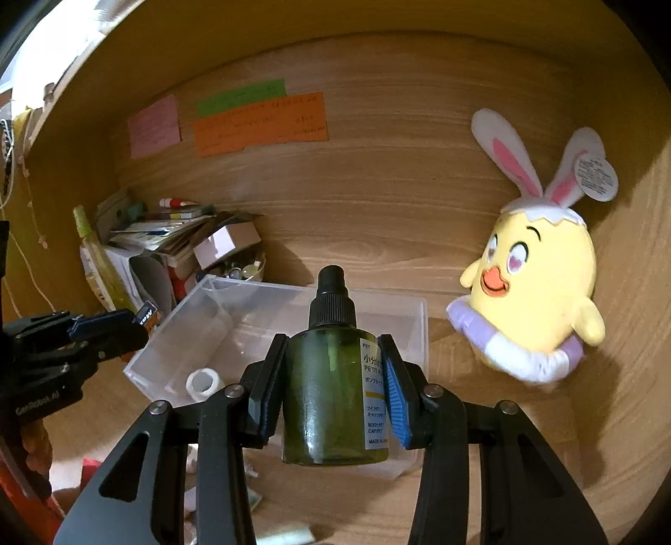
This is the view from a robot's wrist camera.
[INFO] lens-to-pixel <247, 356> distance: 0.291 metres
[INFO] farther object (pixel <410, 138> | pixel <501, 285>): pixel <410, 138>
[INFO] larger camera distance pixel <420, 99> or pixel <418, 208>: pixel <418, 208>
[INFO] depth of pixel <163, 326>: 0.227 metres
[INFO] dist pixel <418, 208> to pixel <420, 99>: 0.136 metres
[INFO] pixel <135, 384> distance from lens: 0.183 metres
